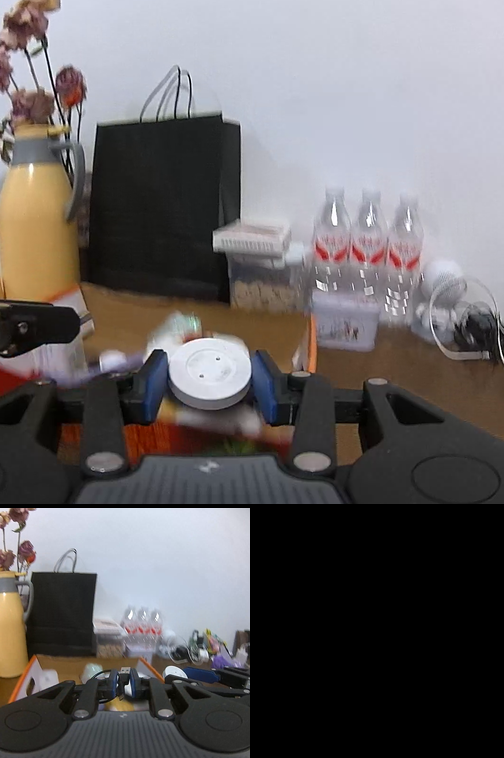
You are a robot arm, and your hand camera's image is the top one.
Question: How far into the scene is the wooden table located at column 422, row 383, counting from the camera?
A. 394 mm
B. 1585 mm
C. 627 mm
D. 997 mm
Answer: A. 394 mm

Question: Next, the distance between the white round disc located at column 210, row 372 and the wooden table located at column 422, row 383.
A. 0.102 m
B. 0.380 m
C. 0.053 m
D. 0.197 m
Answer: B. 0.380 m

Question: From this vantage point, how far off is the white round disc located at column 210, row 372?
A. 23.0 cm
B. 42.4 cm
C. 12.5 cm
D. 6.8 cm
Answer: C. 12.5 cm

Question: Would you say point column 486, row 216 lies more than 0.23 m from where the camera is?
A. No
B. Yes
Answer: B. Yes

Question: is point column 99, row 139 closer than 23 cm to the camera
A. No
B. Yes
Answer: A. No

